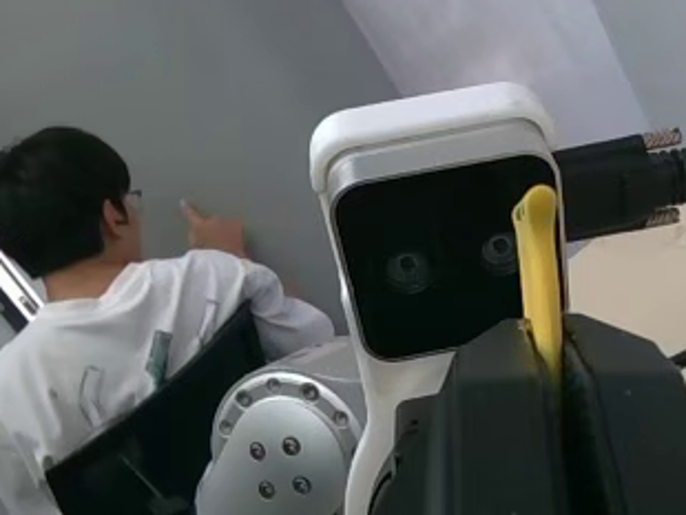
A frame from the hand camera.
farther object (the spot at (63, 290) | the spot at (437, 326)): spot at (63, 290)
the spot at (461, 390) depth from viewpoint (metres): 0.074
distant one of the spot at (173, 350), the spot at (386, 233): spot at (173, 350)
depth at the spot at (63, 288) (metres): 1.349
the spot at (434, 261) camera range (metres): 0.160
